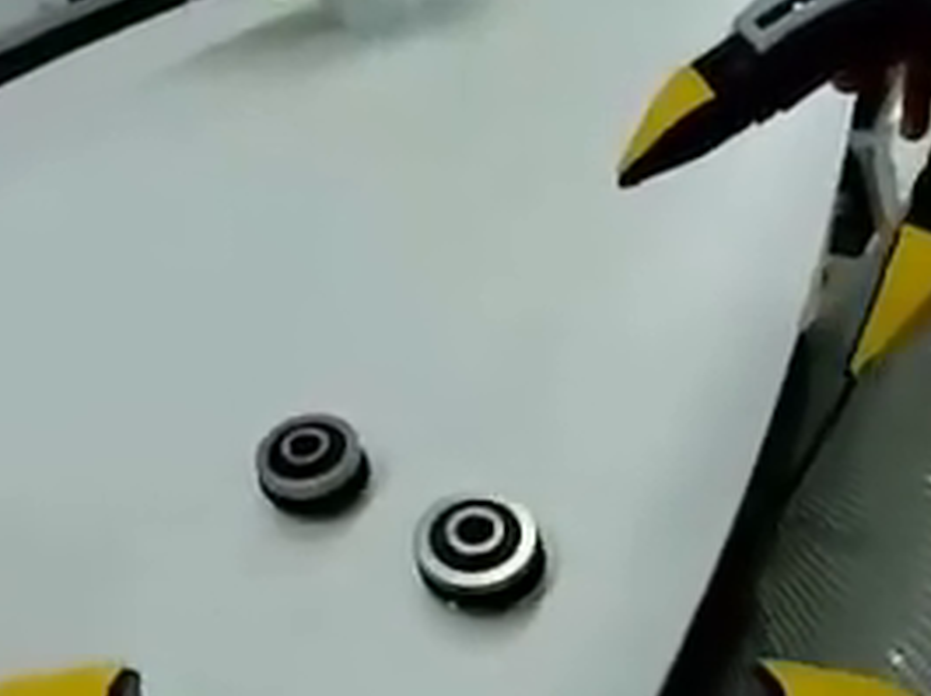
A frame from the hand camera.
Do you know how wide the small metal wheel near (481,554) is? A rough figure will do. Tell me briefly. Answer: Best guess: 42mm.
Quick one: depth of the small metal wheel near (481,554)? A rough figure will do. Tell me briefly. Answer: Depth: 235mm.
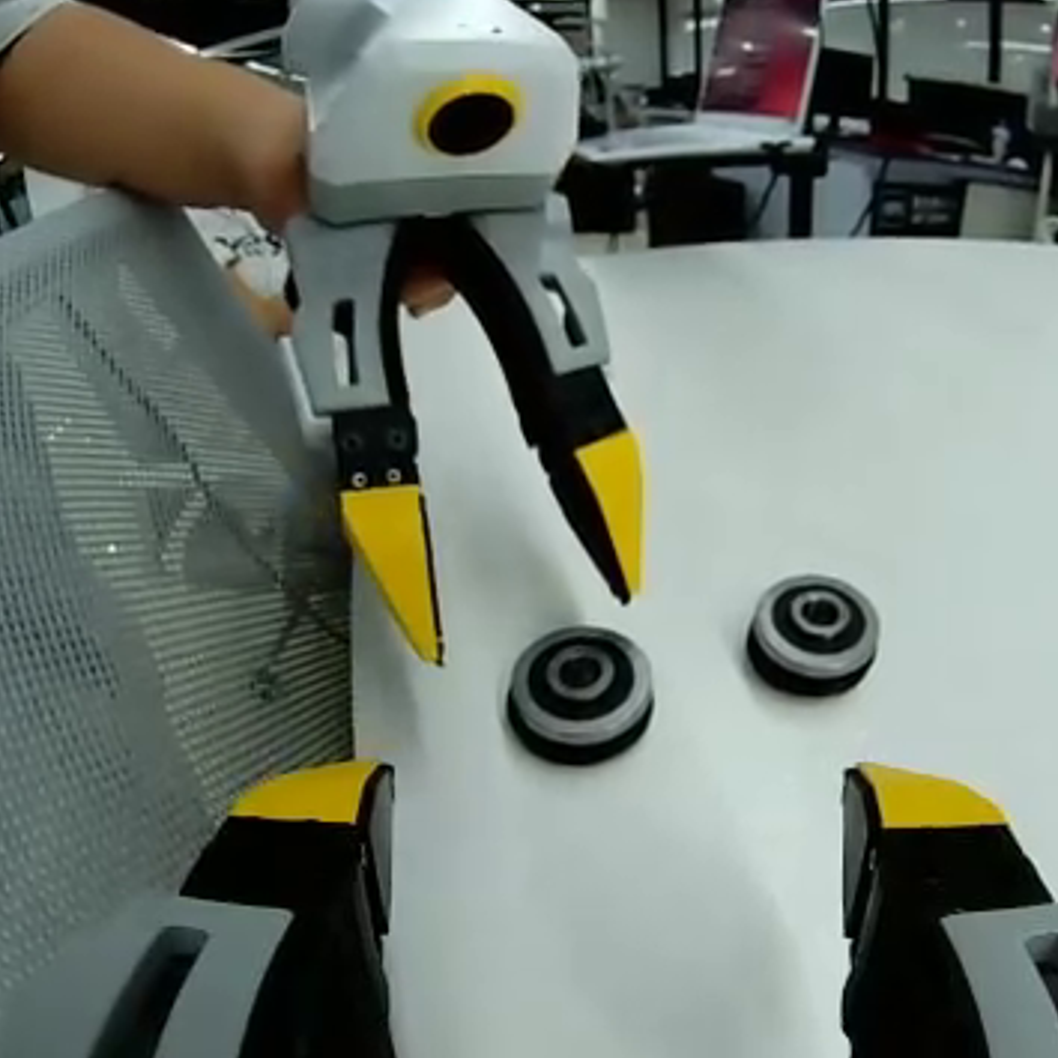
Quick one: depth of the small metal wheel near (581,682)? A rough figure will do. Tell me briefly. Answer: Depth: 174mm.
